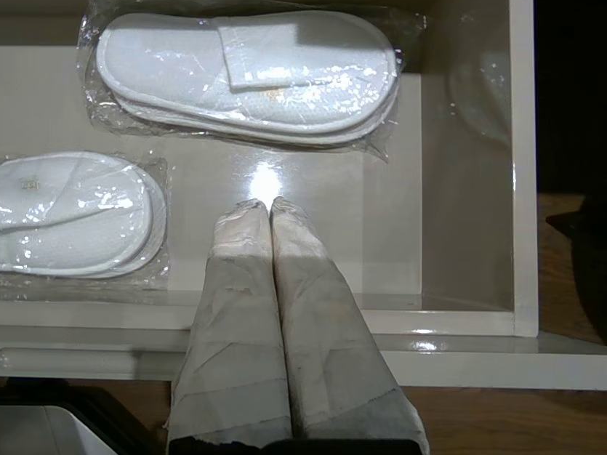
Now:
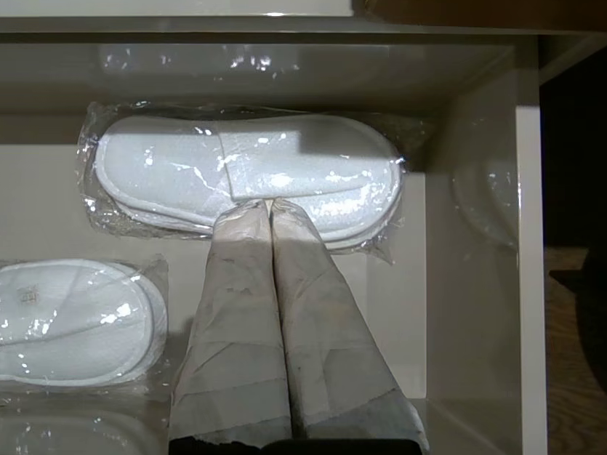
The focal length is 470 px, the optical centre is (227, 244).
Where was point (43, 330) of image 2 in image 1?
[44, 215]
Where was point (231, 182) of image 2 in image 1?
[230, 71]
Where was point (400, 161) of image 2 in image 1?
[395, 52]
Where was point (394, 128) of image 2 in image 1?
[390, 22]
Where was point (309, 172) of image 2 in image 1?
[306, 62]
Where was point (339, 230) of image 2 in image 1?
[336, 121]
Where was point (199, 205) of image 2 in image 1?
[198, 96]
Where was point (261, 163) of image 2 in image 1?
[259, 53]
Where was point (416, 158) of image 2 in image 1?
[412, 57]
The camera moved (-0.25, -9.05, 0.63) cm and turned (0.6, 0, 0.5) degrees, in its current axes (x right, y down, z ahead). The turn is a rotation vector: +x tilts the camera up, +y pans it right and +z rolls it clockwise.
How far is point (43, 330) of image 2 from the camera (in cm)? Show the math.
Match in image 1: (44, 215)
Lens distortion: small
With the camera's turn undone = (44, 215) rotated by (-0.6, 0, -0.5) degrees = (44, 222)
Parallax in y = 222 - 330 = -108 px
Pixels from centre = 222 - 244 = -22 px
Depth = (focal length · move down - pixels from centre · move ahead) / parallax = (470 · (-9.05) - (-22) · 0.63) / (-108) = (-4253.5 - (-13.86)) / (-108) = -4239.64 / (-108) = 39.3 cm
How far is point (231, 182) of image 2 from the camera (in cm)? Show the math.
Match in image 1: (230, 71)
Lens distortion: small
With the camera's turn undone = (230, 71) rotated by (-0.6, 0, -0.5) degrees = (229, 77)
Parallax in y = 77 - 182 = -105 px
Pixels from centre = 77 - 244 = -167 px
Depth = (focal length · move down - pixels from centre · move ahead) / parallax = (470 · (-9.05) - (-167) · 0.63) / (-105) = (-4253.5 - (-105.21)) / (-105) = -4148.29 / (-105) = 39.5 cm
